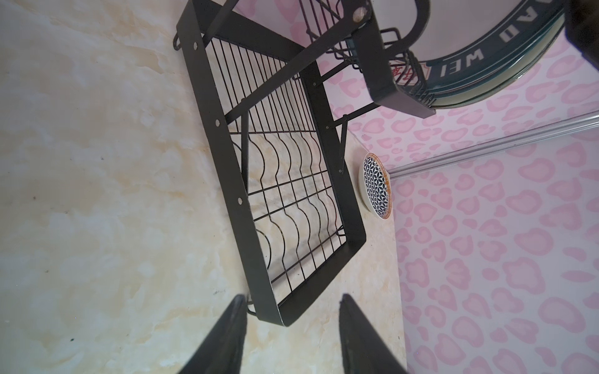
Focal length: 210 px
How far do I shift left or right to line up with the dish rack near (277,147)?
left by 0.028 metres

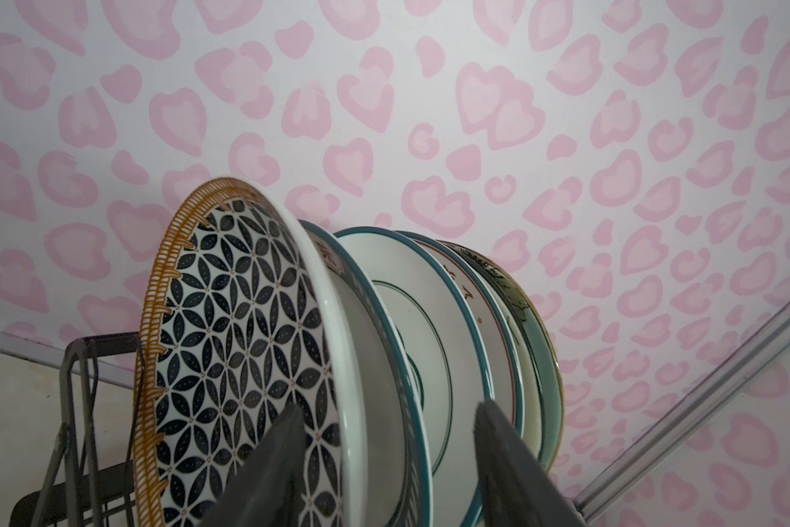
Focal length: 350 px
How far do I shift left or right to line up with the plate near (245,341)?
left by 0.076 metres

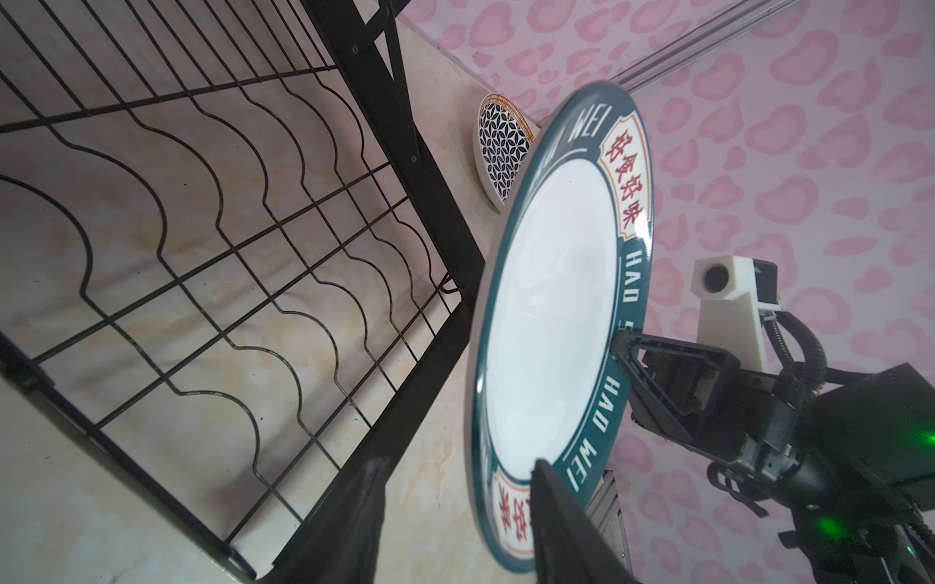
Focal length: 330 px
How far do I shift left or right to line up with the plate near (566,272)?
right by 0.059 metres

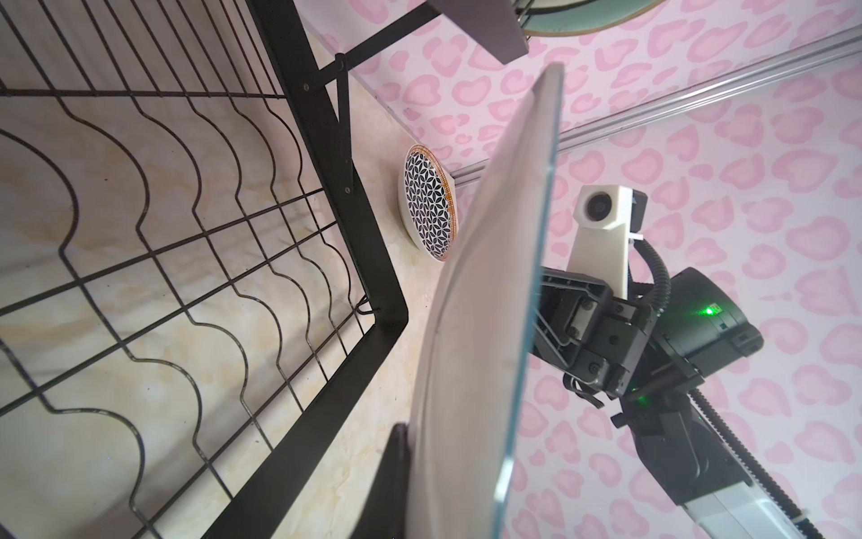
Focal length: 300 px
How far do I shift left or right to line up with the dish rack near (204,307)?
left by 0.155 metres

